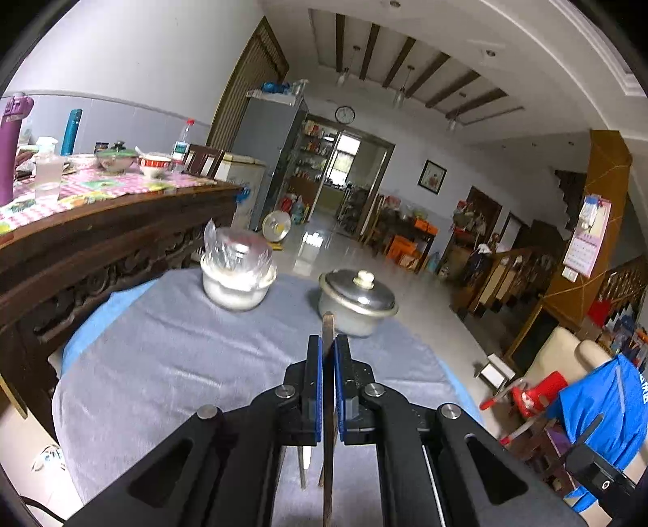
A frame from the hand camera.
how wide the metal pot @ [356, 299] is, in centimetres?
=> Somewhere near 20.4 cm.
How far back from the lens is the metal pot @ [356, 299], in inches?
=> The depth is 23.0 in.
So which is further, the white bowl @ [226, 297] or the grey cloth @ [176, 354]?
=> The white bowl is deeper.
